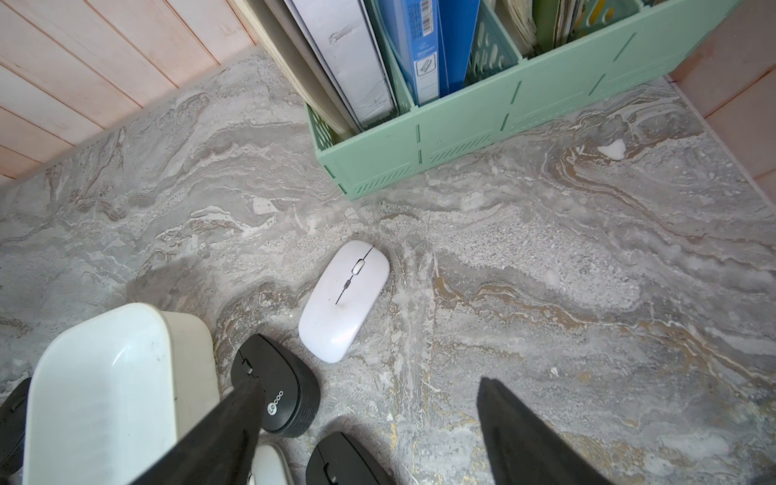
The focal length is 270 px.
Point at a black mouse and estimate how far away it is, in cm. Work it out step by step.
Position in the image: (265, 361)
Edges: (245, 340), (307, 428)
Size in pixels = sqrt((307 - 245)^2 + (428 - 340)^2) = 108 px
Real size ≈ 9.9 cm
Depth = focal length * real size / size in pixels = 270 * 9.9 / 108 = 24.8 cm
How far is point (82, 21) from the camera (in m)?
0.32
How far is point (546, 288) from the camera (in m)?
0.24
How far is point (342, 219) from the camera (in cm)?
29.9
